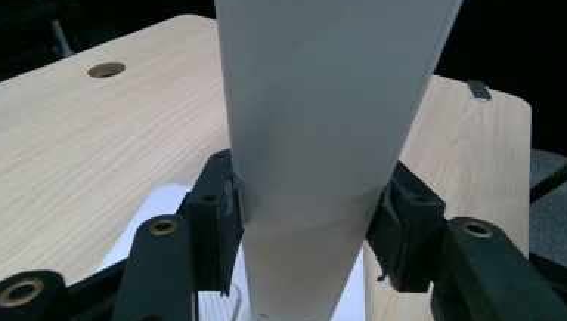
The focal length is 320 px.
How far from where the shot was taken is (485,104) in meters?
0.408

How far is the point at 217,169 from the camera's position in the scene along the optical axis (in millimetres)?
89

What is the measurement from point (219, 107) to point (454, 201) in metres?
0.265

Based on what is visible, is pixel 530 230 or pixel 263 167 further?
pixel 530 230

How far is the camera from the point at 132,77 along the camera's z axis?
428 millimetres

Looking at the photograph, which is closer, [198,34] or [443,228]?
[443,228]

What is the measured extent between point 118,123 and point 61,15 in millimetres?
1314

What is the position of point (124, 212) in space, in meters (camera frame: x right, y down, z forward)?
(-0.130, 0.042, 0.258)

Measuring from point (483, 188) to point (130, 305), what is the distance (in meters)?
0.323

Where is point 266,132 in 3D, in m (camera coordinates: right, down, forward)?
(-0.004, -0.006, 0.074)

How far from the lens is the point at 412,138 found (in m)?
0.349

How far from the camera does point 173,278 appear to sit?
2.12 inches

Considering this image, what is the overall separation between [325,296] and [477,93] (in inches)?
15.85

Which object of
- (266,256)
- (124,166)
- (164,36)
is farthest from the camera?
(164,36)

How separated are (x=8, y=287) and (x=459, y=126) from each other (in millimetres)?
406

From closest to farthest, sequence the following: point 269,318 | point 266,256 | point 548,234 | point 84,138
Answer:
point 266,256, point 269,318, point 84,138, point 548,234

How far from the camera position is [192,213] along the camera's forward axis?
0.235 feet

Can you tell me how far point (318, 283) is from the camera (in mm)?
124

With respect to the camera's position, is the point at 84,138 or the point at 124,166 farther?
the point at 84,138

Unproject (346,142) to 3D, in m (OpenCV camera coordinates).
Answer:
(0.014, -0.004, 0.073)

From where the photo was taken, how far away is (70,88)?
40.3cm

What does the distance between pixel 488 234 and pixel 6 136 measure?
0.421 m

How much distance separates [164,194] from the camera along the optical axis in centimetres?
27.4
